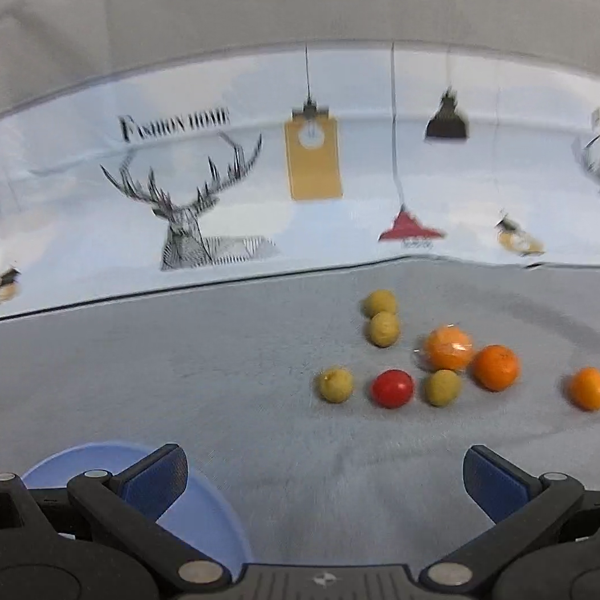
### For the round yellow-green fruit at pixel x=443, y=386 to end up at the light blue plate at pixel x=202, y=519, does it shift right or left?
Left

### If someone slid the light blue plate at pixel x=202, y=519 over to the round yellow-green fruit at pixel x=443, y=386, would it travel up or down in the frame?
Up

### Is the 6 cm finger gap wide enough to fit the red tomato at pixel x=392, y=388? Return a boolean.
True

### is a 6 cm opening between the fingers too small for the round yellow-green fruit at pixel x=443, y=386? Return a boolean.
False

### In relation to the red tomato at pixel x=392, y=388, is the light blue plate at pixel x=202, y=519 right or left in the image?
Left

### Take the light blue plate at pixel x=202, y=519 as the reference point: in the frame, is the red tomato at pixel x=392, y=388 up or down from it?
Up

